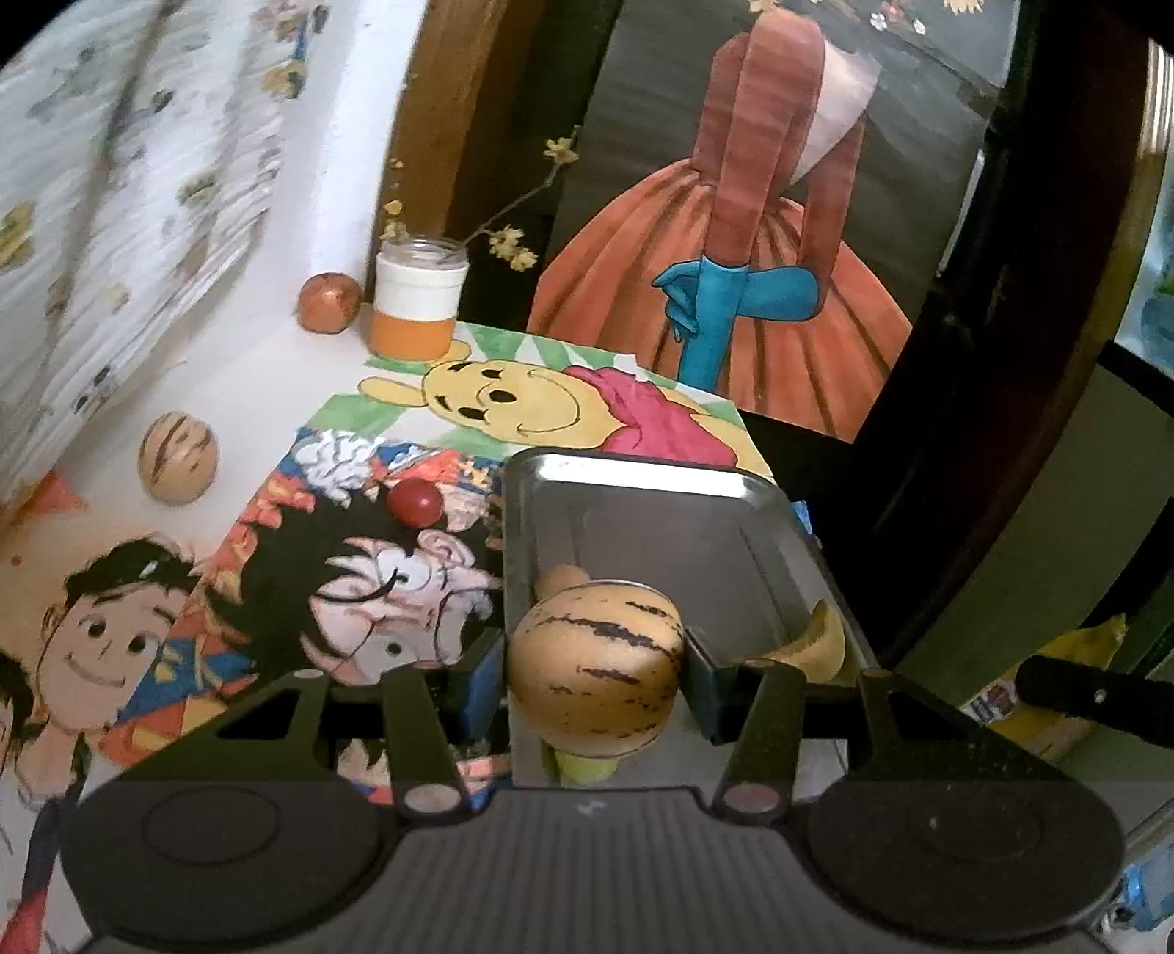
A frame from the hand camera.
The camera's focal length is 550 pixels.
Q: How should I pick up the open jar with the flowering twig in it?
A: Keep it upright and grip its sides gently.
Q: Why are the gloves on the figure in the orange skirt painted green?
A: They're blue, not green.
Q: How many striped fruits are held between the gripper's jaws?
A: Just one.
Q: What width must the gripper clear to close on the red cherry-like fruit at <415, 503>, in metres?
A: 0.032 metres.
